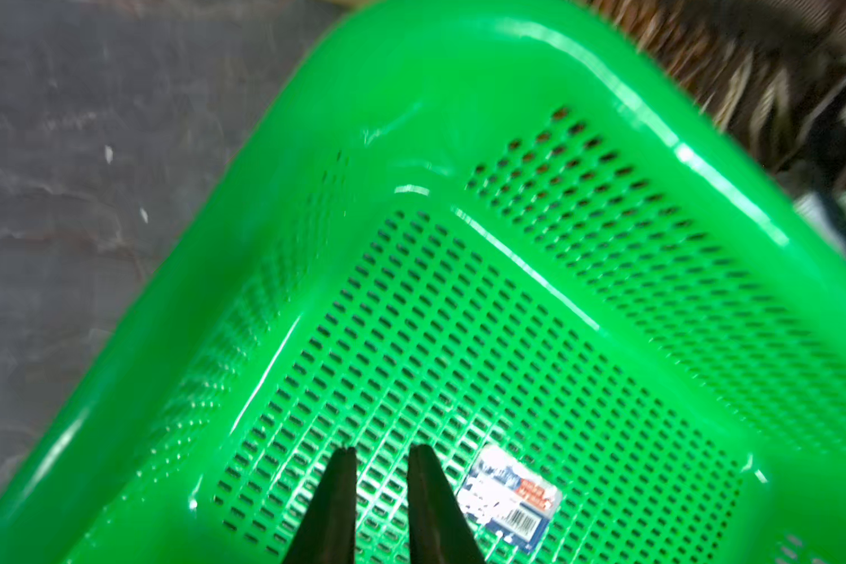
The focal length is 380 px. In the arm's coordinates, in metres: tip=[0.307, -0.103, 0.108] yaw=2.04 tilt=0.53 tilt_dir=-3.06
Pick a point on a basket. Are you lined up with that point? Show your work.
Basket: pixel (490, 24)
Spot straight below the gripper: (343, 363)
Offset right in the picture ≈ 0.027 m
Offset up in the picture ≈ 0.104 m
Picture right, in the arm's axes = (cos(yaw), sin(yaw)) = (cos(2.04), sin(2.04)) = (-0.452, 0.892)
Picture up, in the arm's axes = (-sin(yaw), cos(yaw)) = (-0.892, -0.452)
Move = offset right * picture right + offset up * picture up = 0.027 * (-0.452, 0.892) + 0.104 * (-0.892, -0.452) = (-0.105, -0.023) m
Goal = tip + move = (0.307, -0.103) + (-0.105, -0.023) = (0.202, -0.126) m
Distance to move = sqrt((-0.105)^2 + (-0.023)^2) = 0.107 m
Lined up (within 0.02 m)? 0.107 >= 0.02, so no
